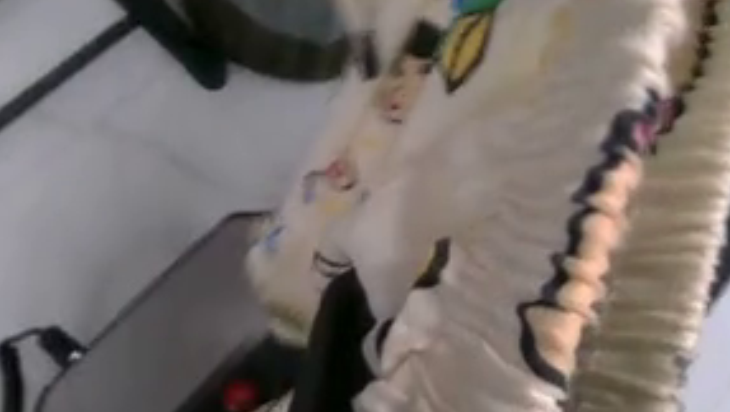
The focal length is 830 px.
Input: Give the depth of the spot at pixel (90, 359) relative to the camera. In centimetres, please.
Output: About 67.1 cm.
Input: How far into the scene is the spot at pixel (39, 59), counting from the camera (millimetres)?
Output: About 1047 mm.
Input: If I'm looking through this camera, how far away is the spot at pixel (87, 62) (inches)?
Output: About 41.8 in.
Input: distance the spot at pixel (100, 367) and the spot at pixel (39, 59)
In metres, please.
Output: About 0.529 m.
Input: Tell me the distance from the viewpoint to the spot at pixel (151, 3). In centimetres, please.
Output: About 110.3 cm.
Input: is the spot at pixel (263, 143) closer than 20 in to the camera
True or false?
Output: False.
